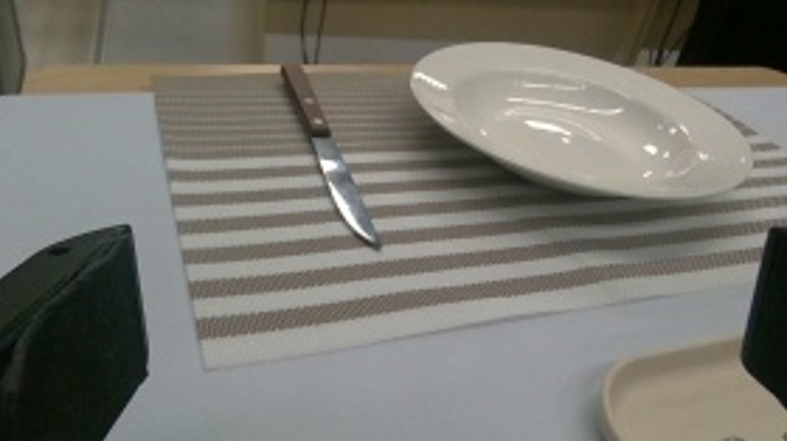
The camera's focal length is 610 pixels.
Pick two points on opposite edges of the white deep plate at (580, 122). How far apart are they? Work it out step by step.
Physical size ≈ 20.7 cm
Edge pixels: (410, 81), (751, 167)
Size in pixels = √((751 − 410)² + (167 − 81)²) = 352 px
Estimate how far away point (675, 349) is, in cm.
24.3
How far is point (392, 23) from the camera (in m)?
1.658
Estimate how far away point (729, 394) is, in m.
0.243
